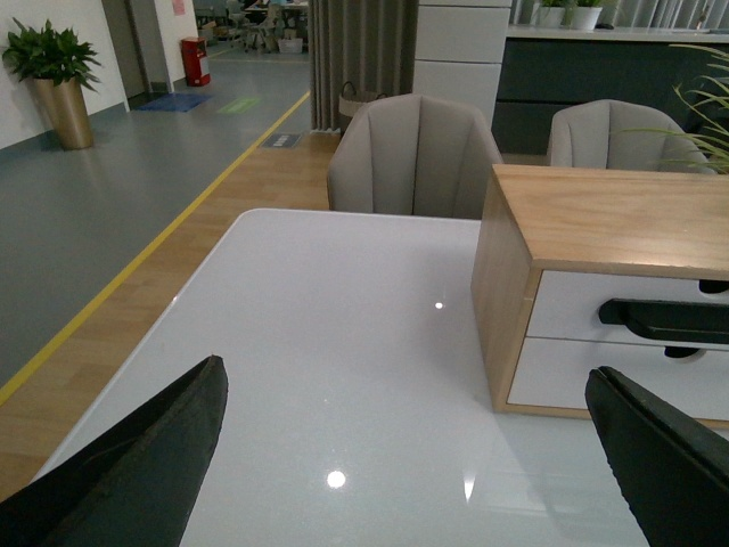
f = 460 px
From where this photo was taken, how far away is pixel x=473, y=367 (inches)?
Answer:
23.5 in
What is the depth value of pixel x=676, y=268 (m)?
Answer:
0.403 m
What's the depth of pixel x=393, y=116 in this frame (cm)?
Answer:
118.0 cm
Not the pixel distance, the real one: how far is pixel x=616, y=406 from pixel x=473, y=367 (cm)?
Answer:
52.2 cm
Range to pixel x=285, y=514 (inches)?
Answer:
16.9 in
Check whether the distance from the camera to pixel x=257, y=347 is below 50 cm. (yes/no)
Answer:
No
